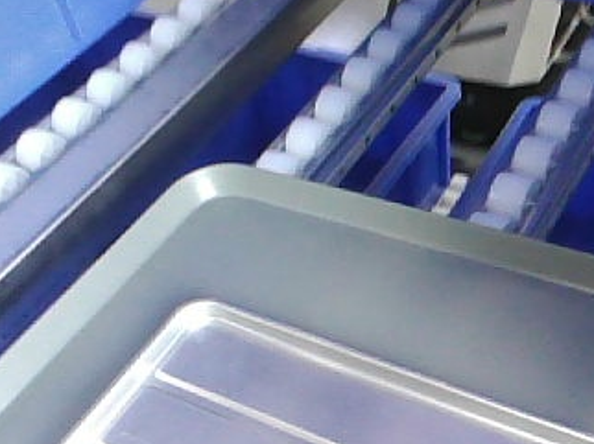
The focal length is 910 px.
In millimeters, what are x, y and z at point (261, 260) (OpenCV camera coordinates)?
(-19, 21, 480)

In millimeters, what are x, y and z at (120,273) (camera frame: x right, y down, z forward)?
(-90, 27, 475)

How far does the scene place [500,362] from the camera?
410mm

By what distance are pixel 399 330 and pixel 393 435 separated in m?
0.059

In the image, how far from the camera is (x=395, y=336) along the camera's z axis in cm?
43.1

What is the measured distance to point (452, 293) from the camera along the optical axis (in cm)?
44.3

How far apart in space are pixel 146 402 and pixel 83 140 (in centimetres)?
19.9

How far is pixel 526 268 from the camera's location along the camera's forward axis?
443 mm

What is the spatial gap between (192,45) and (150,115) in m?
0.070

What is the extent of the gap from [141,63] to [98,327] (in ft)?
0.795

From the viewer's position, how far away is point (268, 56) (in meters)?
0.642

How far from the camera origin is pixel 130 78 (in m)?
0.620

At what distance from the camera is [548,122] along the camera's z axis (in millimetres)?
562

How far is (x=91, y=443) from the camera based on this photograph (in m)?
0.415

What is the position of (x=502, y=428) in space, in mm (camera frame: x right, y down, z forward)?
(90, 90, 384)

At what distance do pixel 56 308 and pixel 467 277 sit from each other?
0.203 meters

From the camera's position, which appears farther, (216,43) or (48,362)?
(216,43)

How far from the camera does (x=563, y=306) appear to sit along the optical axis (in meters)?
0.425

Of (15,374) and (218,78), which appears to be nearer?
(15,374)

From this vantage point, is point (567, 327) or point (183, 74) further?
point (183, 74)

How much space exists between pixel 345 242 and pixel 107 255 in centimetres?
12.4
